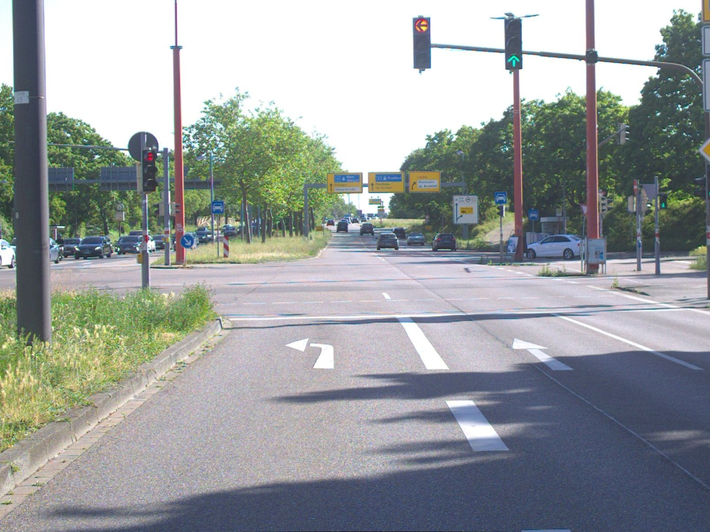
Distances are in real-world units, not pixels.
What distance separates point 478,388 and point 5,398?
5.95 m

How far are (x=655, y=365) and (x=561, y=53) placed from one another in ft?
57.4

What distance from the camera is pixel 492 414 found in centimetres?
1283

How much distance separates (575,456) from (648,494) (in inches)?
56.0

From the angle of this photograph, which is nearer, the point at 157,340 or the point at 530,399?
the point at 530,399

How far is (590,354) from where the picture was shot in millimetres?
18986

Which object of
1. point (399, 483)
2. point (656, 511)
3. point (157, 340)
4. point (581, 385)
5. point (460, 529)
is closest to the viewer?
point (460, 529)

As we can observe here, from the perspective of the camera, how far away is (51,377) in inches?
495

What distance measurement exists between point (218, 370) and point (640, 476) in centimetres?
775

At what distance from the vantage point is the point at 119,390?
42.8 ft

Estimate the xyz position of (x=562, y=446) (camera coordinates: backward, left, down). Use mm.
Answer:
(-11067, -1509, 1306)

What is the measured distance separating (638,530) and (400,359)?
1050 centimetres

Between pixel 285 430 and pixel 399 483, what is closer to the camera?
pixel 399 483

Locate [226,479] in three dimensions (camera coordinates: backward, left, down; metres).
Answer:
(-9.39, 0.79, 1.31)

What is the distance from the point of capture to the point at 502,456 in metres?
10.5

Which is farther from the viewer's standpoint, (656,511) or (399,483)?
(399,483)

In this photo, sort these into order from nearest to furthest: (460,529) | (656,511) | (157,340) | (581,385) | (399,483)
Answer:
(460,529), (656,511), (399,483), (581,385), (157,340)

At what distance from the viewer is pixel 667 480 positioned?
9570 mm

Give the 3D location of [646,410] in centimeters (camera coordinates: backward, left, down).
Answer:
(-1319, -253, 125)

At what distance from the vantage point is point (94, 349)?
1441 cm

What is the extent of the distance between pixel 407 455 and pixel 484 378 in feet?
17.8

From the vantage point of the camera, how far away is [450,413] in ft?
42.4

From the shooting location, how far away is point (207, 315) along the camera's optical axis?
21.0 meters
